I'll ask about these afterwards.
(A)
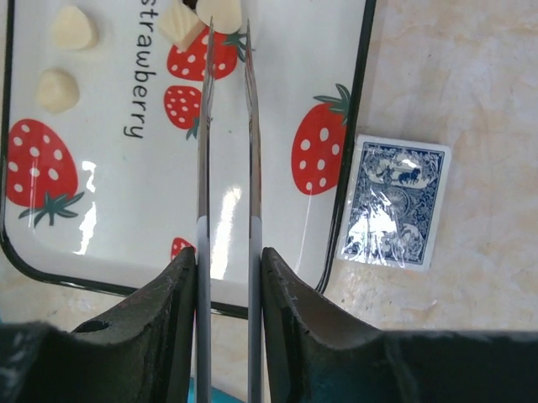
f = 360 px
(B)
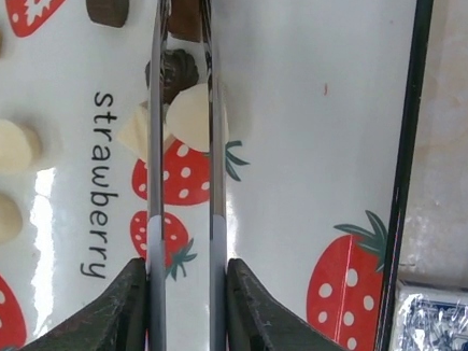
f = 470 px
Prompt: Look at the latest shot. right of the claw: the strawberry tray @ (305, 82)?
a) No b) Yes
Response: b)

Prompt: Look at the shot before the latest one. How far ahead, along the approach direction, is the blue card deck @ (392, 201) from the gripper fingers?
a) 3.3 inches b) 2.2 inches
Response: a)

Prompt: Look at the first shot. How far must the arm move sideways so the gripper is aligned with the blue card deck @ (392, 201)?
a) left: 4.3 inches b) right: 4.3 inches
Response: b)

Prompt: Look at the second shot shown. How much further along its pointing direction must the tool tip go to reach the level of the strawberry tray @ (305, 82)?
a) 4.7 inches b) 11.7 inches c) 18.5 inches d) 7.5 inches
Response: a)

